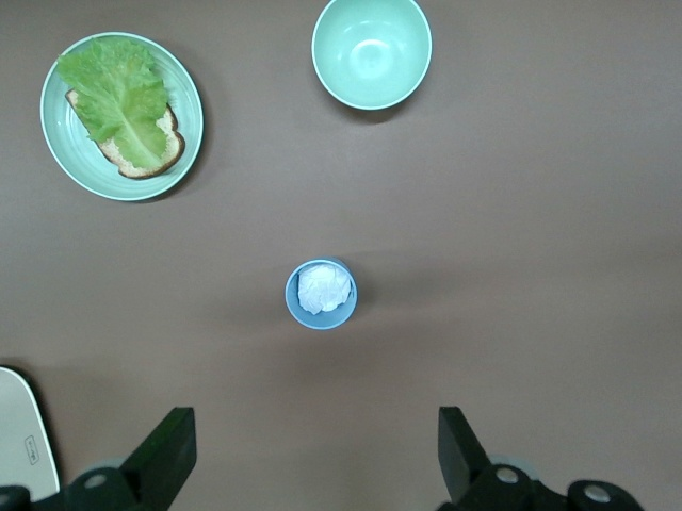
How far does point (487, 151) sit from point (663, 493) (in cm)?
55.8

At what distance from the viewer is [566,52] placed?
511 millimetres

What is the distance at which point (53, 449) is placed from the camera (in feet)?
1.947

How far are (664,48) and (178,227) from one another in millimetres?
656

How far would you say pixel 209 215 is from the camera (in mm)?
544

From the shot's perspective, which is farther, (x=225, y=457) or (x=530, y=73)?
(x=225, y=457)

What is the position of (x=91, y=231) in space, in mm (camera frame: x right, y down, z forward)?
(-339, -38, 548)

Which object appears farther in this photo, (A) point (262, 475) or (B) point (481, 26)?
(A) point (262, 475)

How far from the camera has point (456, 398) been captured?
0.578 m

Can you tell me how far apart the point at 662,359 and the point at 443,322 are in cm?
31.0

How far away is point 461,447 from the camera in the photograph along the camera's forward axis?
120 mm

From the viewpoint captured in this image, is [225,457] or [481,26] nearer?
[481,26]

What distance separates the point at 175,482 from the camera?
0.133 metres

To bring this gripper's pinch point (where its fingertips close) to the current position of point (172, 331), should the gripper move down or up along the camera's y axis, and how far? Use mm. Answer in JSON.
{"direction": "down", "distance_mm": 36}

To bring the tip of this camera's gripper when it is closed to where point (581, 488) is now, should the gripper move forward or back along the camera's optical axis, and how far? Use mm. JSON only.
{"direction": "back", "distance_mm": 66}

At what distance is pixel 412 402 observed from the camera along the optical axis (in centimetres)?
58.0

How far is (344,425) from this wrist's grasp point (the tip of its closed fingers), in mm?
455

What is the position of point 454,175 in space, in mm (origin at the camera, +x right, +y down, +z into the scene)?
(143, -110, 534)

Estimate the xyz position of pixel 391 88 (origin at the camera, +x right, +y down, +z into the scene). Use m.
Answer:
(0.058, -0.209, 0.501)

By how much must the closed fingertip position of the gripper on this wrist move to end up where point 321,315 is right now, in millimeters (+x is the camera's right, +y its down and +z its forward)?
(-18, 6, 347)

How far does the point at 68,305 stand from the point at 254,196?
29.9 cm

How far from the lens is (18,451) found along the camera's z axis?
0.533 meters

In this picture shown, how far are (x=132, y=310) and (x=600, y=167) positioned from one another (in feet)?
2.137

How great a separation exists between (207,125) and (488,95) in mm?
360

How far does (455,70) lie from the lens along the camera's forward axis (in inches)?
20.31
